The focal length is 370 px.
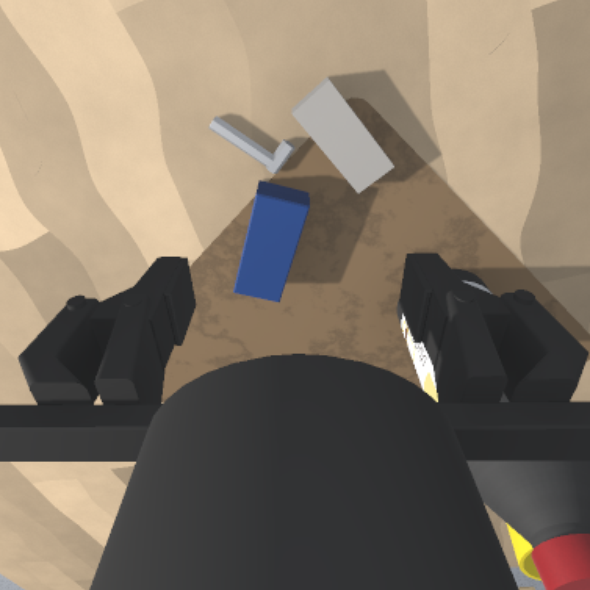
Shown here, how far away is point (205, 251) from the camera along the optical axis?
0.26m

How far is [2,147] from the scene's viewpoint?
215mm

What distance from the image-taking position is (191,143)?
0.701 feet

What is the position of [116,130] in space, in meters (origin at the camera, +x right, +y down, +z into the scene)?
(-0.107, -0.099, 0.209)

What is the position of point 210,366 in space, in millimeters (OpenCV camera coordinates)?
(-74, 61, 336)

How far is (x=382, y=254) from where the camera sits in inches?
10.33

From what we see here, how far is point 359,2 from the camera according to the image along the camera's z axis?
6.65 inches

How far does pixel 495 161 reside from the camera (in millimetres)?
221

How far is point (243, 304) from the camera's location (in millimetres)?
292

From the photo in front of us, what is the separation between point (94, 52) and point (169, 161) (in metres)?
0.07

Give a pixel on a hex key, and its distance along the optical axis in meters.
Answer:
(254, 147), 0.208 meters

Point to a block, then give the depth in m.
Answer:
[271,240], 0.229 m

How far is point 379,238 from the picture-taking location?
255mm
